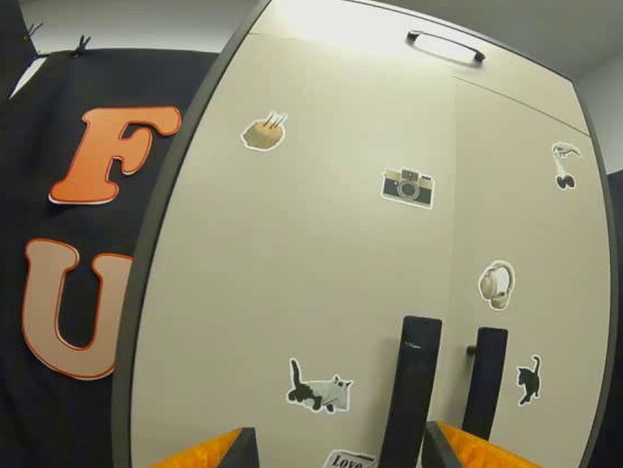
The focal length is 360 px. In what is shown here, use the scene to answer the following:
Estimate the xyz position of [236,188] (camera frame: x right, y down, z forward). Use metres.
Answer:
(-0.065, -0.045, 0.303)

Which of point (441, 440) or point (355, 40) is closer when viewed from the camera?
point (441, 440)

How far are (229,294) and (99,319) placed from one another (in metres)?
0.565

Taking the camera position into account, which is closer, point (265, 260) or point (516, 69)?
point (265, 260)

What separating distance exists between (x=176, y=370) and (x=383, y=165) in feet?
0.901

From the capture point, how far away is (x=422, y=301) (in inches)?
11.20

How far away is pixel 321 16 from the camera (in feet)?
1.325

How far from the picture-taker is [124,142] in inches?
30.28

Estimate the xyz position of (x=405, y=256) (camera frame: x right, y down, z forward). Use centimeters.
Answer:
(8.1, 2.1, 29.6)

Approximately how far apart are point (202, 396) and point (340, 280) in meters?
0.158

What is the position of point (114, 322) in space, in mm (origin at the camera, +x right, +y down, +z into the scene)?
(-430, 203, 659)

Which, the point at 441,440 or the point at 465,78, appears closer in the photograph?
the point at 441,440

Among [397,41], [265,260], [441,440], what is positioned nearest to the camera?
[441,440]

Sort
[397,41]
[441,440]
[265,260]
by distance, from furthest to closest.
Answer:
1. [397,41]
2. [265,260]
3. [441,440]

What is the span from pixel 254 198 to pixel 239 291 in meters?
0.090

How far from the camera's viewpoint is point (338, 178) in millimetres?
314

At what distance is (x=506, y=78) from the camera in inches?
15.68

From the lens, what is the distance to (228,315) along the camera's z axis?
0.270 meters

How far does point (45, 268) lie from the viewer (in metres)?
0.641

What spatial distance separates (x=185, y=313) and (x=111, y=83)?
90.9 centimetres

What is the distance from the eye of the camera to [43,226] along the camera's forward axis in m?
0.665

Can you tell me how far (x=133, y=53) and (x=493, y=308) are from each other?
1.164 meters

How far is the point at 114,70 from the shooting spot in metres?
0.820
